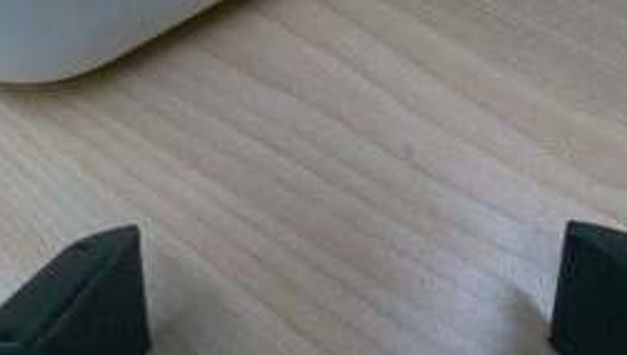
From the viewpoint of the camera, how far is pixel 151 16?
127mm

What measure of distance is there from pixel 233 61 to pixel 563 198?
8.6cm

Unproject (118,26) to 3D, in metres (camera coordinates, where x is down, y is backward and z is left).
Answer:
(-0.033, -0.122, 0.043)

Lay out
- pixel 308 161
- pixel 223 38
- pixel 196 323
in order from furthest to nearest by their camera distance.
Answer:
pixel 223 38 → pixel 308 161 → pixel 196 323

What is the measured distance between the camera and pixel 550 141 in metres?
0.129

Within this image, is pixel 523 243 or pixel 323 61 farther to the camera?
pixel 323 61

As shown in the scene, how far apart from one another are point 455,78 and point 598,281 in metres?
0.073

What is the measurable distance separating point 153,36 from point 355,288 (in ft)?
0.259

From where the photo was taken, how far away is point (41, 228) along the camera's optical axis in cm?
11.4

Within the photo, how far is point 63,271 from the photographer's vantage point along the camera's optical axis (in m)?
0.071

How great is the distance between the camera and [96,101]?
0.436 feet

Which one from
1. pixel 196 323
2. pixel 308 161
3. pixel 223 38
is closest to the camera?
pixel 196 323

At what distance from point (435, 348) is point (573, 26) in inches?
3.92

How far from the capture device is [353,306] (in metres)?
0.106

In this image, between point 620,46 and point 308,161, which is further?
point 620,46

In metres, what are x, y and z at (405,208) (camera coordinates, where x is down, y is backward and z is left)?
(0.007, -0.119, -0.020)

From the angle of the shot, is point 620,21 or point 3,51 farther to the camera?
point 620,21

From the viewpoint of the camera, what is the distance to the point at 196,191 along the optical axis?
0.120 meters

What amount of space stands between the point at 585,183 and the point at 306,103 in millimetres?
67

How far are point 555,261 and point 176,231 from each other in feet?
0.262

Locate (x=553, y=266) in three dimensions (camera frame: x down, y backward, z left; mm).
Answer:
(19, -112, -50)

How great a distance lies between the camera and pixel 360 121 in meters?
0.132

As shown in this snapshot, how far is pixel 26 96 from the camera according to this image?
133mm
